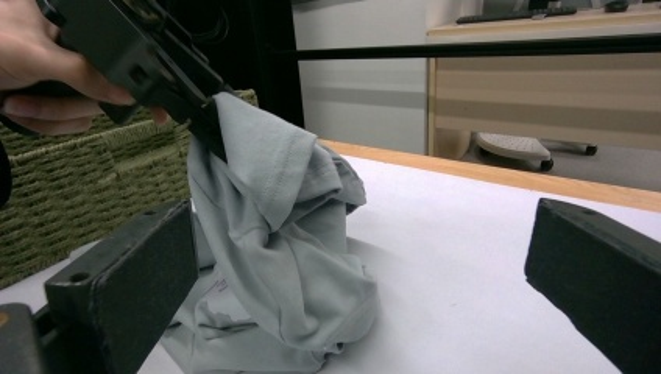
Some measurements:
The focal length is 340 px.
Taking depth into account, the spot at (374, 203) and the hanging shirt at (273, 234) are 22.5 cm apart.
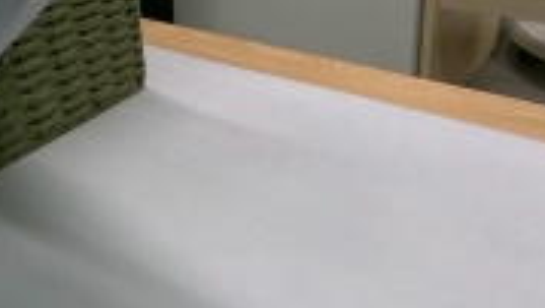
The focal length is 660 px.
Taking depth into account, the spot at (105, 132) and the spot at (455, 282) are 25.7 cm apart.
